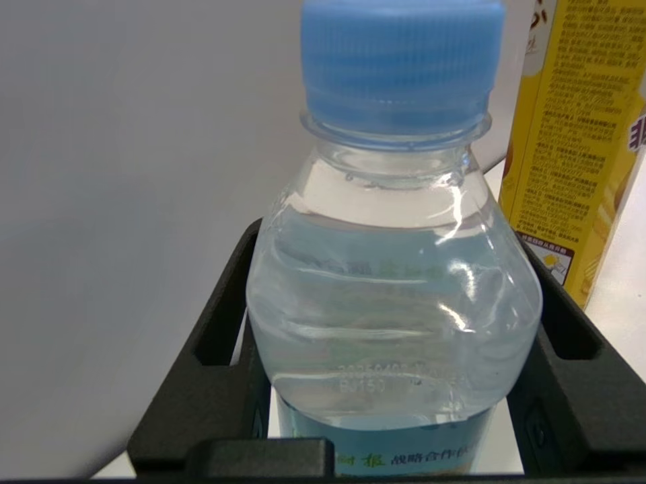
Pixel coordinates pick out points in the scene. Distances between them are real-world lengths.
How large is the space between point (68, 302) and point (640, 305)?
30.6 cm

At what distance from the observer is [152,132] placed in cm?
16.1

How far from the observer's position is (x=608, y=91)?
0.174 meters

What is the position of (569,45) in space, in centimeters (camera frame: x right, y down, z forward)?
(10.4, -8.3, 17.7)

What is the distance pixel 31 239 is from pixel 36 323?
3.2 cm

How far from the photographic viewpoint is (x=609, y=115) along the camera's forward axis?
0.178 metres

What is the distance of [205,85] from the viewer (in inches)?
6.61

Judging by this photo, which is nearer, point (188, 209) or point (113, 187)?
point (113, 187)

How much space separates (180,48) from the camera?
6.14 inches

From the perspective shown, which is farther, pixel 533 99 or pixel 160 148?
pixel 533 99

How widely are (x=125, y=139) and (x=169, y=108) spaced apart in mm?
19

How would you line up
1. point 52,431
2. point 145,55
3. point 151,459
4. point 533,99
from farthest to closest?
point 533,99, point 52,431, point 145,55, point 151,459

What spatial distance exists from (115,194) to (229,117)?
5.4 cm

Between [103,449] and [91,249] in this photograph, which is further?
[103,449]

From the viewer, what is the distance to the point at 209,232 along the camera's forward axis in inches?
7.77

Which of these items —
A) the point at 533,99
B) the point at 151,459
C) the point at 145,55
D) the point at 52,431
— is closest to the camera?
the point at 151,459

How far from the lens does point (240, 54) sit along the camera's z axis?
0.173 meters

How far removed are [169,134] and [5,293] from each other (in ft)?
0.250

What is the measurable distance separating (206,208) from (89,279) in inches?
2.08

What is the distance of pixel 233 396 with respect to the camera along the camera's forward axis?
3.11 inches

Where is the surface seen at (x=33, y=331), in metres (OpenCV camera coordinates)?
(-0.102, 0.031, 0.157)

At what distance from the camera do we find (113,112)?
14.9 cm

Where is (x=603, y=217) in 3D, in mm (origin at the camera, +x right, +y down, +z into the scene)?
(136, -12, 202)
